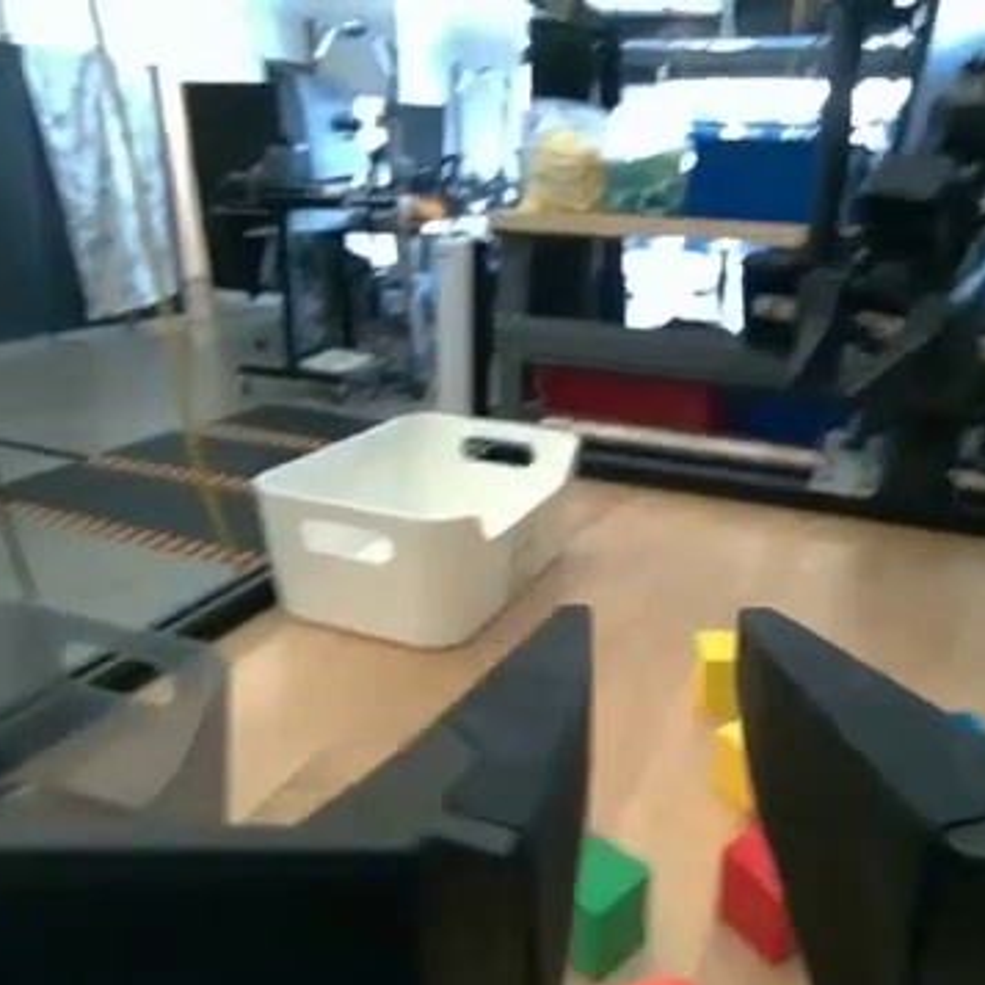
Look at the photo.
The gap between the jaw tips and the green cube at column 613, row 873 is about 22 cm.
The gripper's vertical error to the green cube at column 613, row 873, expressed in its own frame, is 16 cm down.
